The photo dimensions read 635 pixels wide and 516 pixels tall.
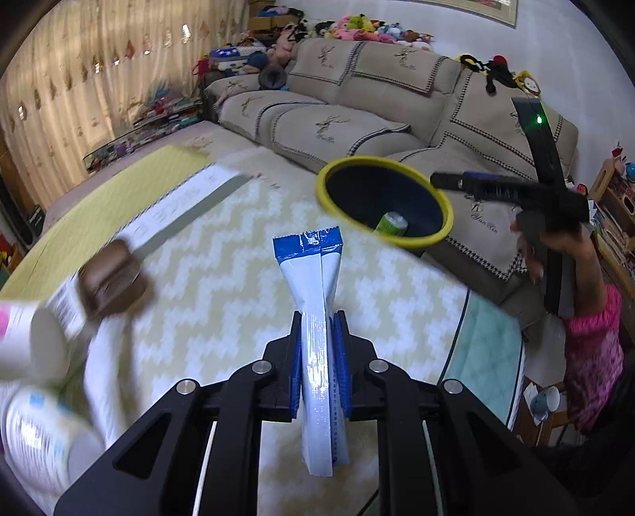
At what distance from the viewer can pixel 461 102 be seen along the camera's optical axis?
93.8 cm

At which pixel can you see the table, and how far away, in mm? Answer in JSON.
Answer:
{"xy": [222, 246], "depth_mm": 216}

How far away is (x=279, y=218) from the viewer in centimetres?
24.4

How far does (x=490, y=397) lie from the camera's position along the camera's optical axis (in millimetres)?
134

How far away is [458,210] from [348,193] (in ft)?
1.74

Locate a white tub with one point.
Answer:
(43,436)

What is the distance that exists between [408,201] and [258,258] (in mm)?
367

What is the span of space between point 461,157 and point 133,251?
1.32 meters

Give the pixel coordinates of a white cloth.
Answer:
[106, 357]

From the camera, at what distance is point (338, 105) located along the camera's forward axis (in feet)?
4.78

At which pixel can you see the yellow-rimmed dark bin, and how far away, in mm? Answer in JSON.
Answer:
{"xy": [385, 198], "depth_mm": 484}

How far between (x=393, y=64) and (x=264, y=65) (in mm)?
1175

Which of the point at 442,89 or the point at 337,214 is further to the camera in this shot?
the point at 442,89

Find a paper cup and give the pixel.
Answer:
(28, 337)

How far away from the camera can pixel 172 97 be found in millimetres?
1765

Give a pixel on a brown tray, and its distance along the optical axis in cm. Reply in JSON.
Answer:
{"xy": [113, 273], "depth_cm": 16.2}

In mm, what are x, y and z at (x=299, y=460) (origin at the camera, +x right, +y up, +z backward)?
(-9, -122, -113)

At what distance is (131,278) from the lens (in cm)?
16.0

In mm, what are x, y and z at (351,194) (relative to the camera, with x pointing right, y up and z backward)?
(74, 136, -473)

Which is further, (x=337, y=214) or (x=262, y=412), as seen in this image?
(x=337, y=214)

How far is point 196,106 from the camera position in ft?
6.00

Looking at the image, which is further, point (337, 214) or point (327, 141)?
point (327, 141)

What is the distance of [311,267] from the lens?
0.12 meters
